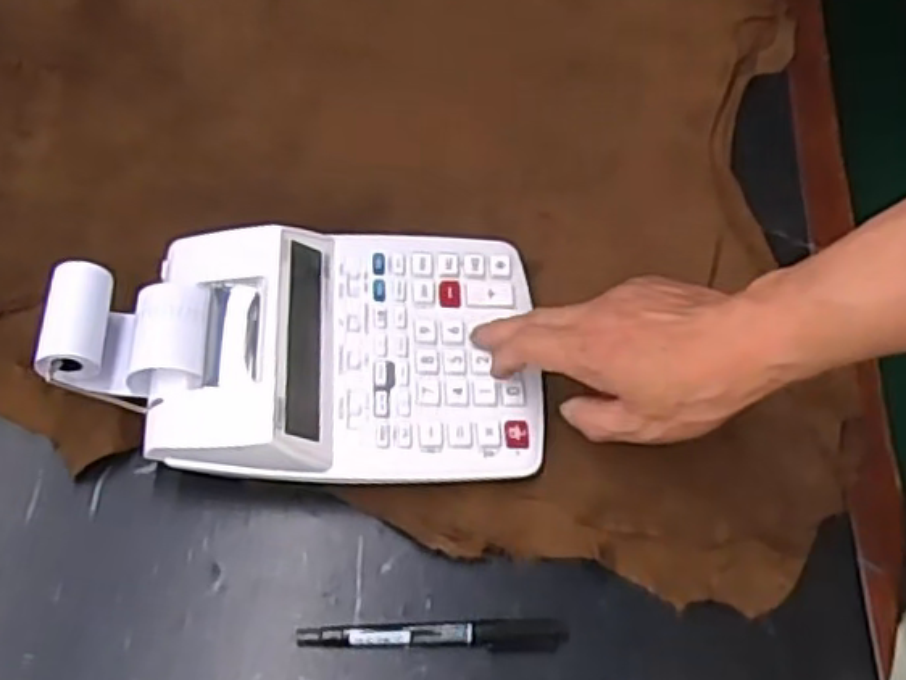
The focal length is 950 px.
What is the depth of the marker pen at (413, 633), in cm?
50.0
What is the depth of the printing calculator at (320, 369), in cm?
55.0
